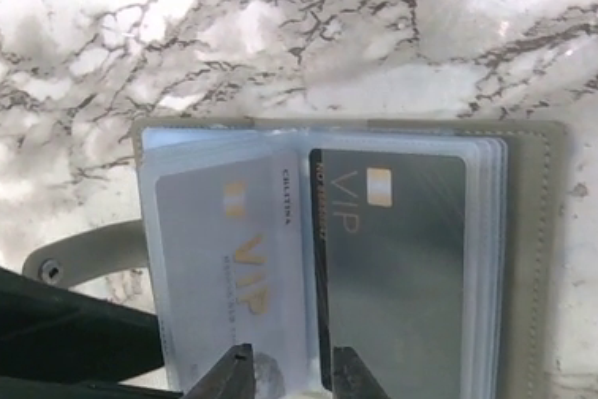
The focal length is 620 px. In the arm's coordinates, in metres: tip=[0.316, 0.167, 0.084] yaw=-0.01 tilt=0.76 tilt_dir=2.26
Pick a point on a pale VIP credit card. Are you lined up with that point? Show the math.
Pale VIP credit card: pixel (228, 219)
Going straight down, the gripper lands at: (389, 296)
Offset right in the picture ≈ -0.041 m
Offset up in the picture ≈ 0.025 m
Picture right, in the arm's axes = (cos(yaw), sin(yaw)) = (cos(-0.01), sin(-0.01)) = (1.000, -0.010)
Picture up, in the arm's axes = (-sin(yaw), cos(yaw)) = (0.010, 1.000)
Move = offset right × picture right + offset up × picture up = -0.041 × (1.000, -0.010) + 0.025 × (0.010, 1.000) = (-0.041, 0.025) m
New position = tip + move = (0.316, 0.167) + (-0.041, 0.025) = (0.275, 0.192) m
Distance to move = √((-0.041)² + 0.025²) = 0.048 m
Lined up (within 0.02 m)? 0.048 ≥ 0.02, so no
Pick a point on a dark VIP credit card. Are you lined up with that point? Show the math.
Dark VIP credit card: pixel (386, 208)
Going straight down, the gripper lands at: (389, 296)
Offset right in the picture ≈ 0.000 m
Offset up in the picture ≈ 0.028 m
Picture right, in the arm's axes = (cos(yaw), sin(yaw)) = (cos(-0.01), sin(-0.01)) = (1.000, -0.010)
Picture up, in the arm's axes = (-sin(yaw), cos(yaw)) = (0.010, 1.000)
Move = offset right × picture right + offset up × picture up = 0.000 × (1.000, -0.010) + 0.028 × (0.010, 1.000) = (0.000, 0.028) m
New position = tip + move = (0.316, 0.167) + (0.000, 0.028) = (0.316, 0.195) m
Distance to move = √(0.000² + 0.028²) = 0.028 m
Lined up (within 0.02 m)? 0.028 ≥ 0.02, so no
